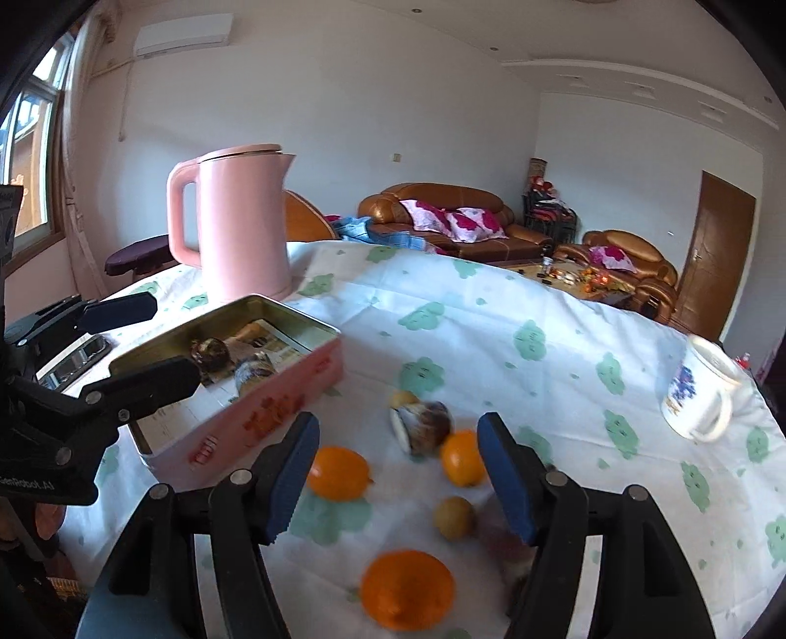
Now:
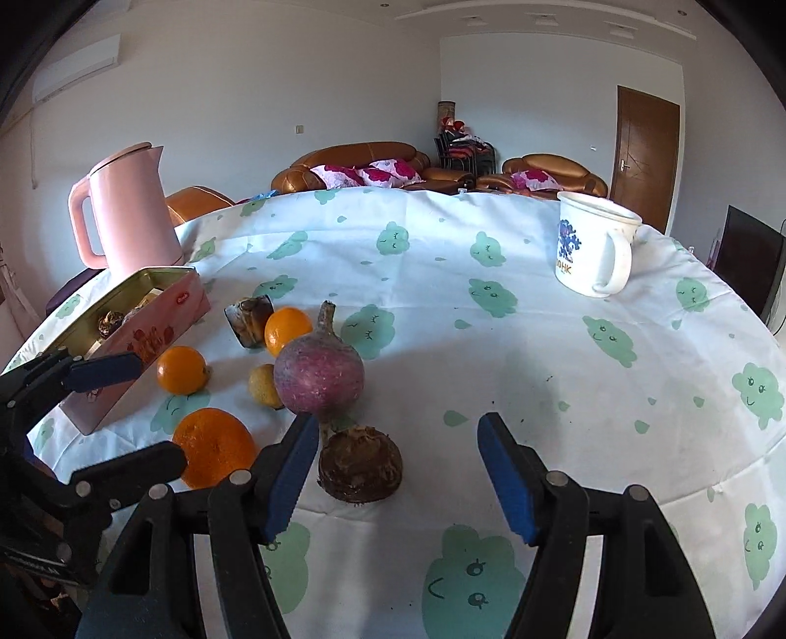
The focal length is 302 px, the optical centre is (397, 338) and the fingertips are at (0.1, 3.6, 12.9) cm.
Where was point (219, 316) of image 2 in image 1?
[360, 396]
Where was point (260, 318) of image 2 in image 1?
[437, 433]
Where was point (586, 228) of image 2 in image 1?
[703, 383]
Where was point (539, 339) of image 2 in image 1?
[653, 485]
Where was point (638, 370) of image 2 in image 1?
[709, 515]
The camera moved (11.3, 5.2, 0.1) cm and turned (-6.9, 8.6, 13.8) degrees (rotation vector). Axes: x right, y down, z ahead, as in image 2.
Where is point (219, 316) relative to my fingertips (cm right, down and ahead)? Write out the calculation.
In image 1: (360, 396)
Lens distortion: too large to triangulate
Estimated depth ~ 26.3 cm
Right of the camera ~ -17.7 cm
Down from the camera ~ -2.2 cm
Offset = (right, down, depth) - fingertips = (-17.7, -2.2, 26.3) - (0.1, 3.6, 12.9) = (-17.8, -5.8, 13.4) cm
Between the fingers? no
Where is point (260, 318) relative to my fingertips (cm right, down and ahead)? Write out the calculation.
In image 1: (437, 433)
Lens distortion: too large to triangulate
Estimated depth ~ 21.0 cm
Right of the camera ~ -10.2 cm
Down from the camera ~ -1.5 cm
Offset = (right, down, depth) - fingertips = (-10.2, -1.5, 21.0) - (0.1, 3.6, 12.9) = (-10.3, -5.1, 8.1) cm
Between the fingers? no
